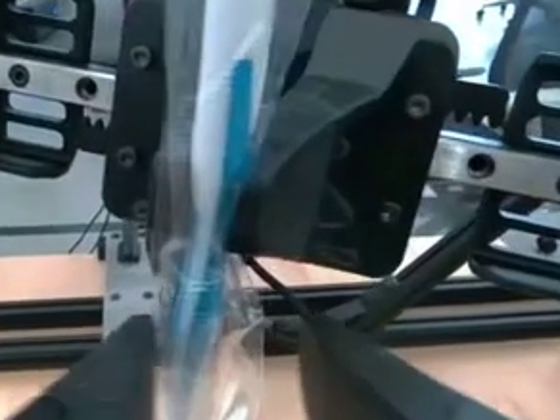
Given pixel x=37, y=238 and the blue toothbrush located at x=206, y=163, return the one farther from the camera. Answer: pixel x=37, y=238
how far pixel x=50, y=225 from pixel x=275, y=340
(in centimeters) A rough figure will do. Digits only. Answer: 203
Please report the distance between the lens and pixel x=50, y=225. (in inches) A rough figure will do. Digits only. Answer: 93
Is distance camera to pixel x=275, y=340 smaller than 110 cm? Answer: yes
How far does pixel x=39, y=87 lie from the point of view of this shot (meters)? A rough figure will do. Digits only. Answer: 0.17
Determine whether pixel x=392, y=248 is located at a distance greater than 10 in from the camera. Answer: no
